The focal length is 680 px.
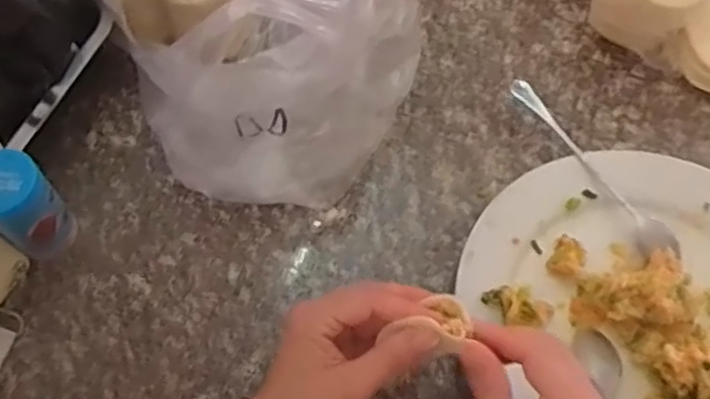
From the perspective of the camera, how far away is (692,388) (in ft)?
1.453

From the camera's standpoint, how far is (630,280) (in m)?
0.465

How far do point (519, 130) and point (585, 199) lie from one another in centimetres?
7.9

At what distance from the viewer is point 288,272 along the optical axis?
1.660ft

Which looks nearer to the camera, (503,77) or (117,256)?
(117,256)

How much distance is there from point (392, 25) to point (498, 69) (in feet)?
0.377

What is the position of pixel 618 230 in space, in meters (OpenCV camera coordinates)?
(0.186, 0.022, 0.509)

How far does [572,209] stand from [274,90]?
231 mm

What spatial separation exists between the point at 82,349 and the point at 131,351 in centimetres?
3.5

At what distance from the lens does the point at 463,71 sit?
1.923 feet

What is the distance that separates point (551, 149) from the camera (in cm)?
55.3

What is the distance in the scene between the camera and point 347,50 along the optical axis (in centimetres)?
49.8

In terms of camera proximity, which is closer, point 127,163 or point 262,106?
point 262,106

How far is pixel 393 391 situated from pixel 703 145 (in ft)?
1.013

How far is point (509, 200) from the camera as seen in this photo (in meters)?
0.507

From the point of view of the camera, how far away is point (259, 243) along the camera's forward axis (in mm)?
515

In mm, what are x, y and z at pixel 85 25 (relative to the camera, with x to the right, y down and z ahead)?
(-223, -144, 543)

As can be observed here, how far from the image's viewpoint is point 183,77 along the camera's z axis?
43.9 cm

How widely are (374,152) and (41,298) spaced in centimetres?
27.8

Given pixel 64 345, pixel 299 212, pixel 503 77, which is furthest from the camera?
pixel 503 77

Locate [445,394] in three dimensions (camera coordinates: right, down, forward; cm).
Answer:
(5.9, 12.9, 46.7)

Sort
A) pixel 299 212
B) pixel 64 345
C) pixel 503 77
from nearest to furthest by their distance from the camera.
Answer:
pixel 64 345 → pixel 299 212 → pixel 503 77

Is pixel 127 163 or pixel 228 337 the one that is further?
pixel 127 163
